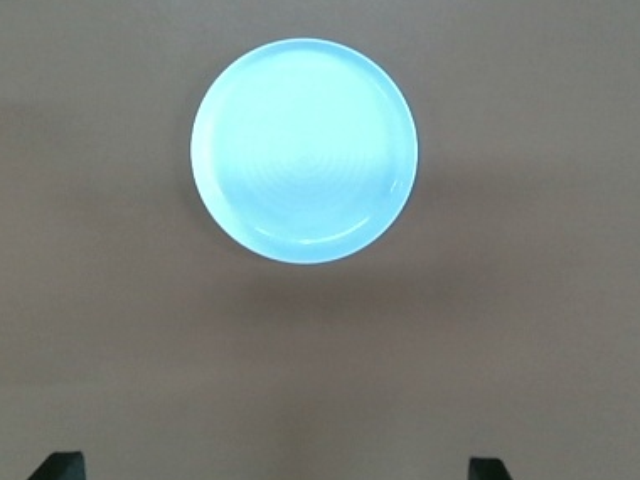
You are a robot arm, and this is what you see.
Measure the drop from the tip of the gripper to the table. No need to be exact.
Roughly 407mm

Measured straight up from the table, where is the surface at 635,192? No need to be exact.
Roughly 0mm

